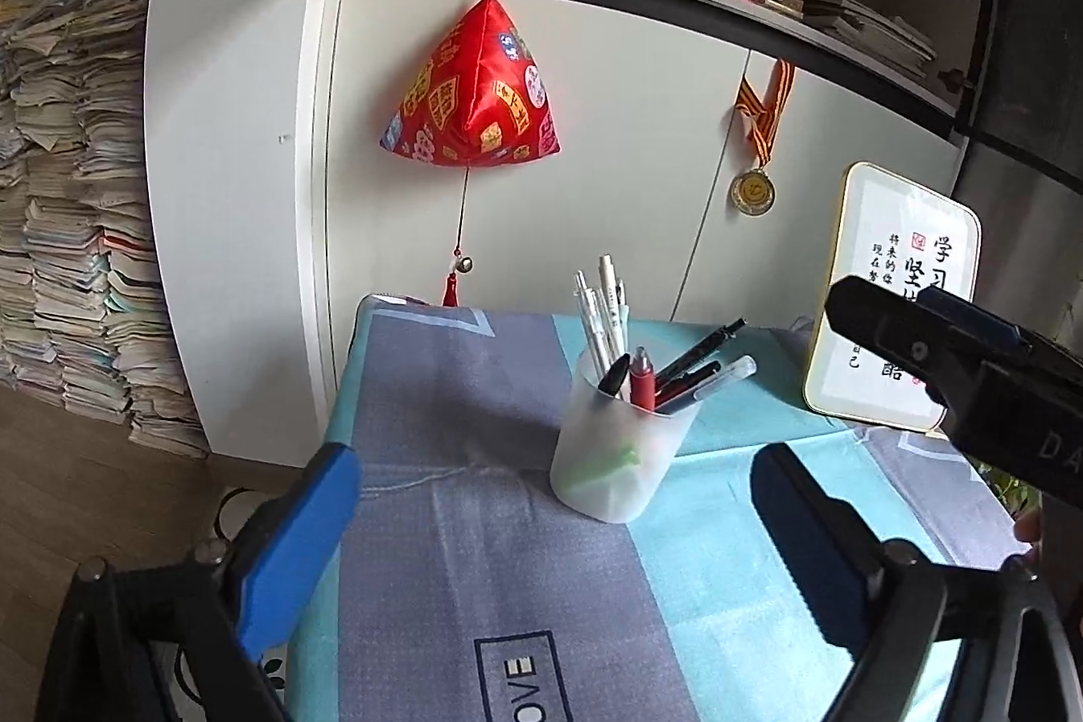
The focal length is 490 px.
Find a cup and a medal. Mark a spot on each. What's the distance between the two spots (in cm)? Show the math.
Cup: pixel (615, 451), depth: about 25.0 cm
Medal: pixel (753, 189), depth: about 65.2 cm
Difference in the image plane: about 34.6 cm
Depth difference = 65.2 - 25.0 = 40.2 cm
Total distance = sqrt(difference in the image plane^2 + depth difference^2) = sqrt(34.6^2 + 40.2^2) = 53.0 cm
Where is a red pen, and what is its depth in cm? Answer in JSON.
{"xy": [646, 374], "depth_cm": 23.4}
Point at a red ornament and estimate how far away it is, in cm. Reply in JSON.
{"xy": [476, 105], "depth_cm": 40.3}
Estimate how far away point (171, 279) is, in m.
0.529
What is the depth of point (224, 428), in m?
0.679
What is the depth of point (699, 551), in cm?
26.8
